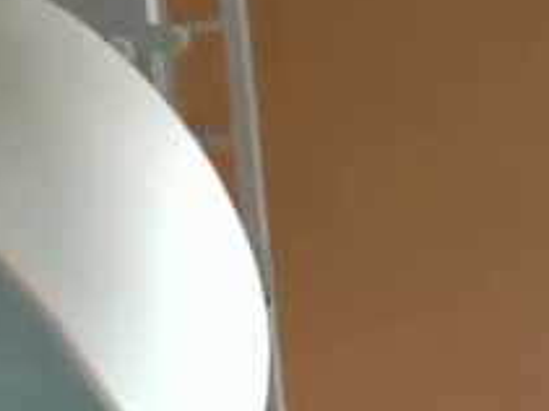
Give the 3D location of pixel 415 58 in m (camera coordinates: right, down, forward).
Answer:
(0.074, -0.078, 0.449)

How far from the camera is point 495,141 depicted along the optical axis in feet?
1.52

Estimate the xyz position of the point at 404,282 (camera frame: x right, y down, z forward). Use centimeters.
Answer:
(7.4, 4.4, 49.6)

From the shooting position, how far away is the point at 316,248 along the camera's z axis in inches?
19.36

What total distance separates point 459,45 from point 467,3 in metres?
0.02

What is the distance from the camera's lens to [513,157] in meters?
0.46

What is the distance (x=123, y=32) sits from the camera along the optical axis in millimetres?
368

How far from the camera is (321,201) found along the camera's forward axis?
1.579 ft

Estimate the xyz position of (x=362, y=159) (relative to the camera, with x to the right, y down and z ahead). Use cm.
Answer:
(4.8, -2.5, 47.1)

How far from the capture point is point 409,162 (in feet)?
1.54

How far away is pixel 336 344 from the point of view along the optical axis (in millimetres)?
512

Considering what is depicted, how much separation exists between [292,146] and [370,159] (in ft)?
0.14

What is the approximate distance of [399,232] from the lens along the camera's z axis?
486 mm

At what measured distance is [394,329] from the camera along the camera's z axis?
0.51 m
